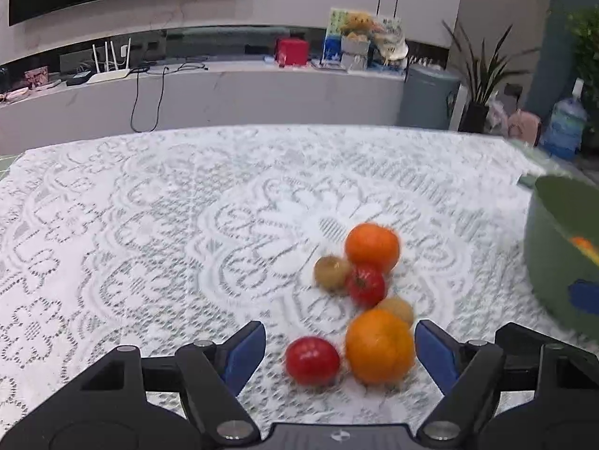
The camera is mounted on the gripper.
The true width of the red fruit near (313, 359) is 0.032 m.
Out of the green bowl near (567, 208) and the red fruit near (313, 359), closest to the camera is the red fruit.
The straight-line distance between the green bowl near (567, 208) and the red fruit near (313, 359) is 0.328 m.
